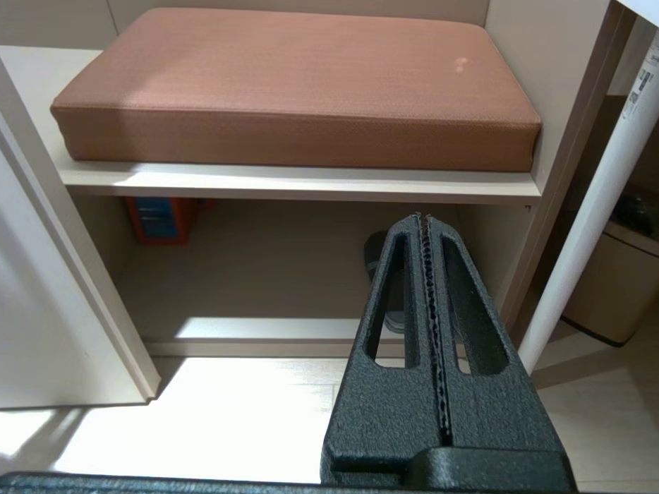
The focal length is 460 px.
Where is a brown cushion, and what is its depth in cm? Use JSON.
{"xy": [226, 87], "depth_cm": 65.4}
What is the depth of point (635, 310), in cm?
90.2
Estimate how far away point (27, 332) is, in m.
0.684
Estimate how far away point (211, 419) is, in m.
0.826
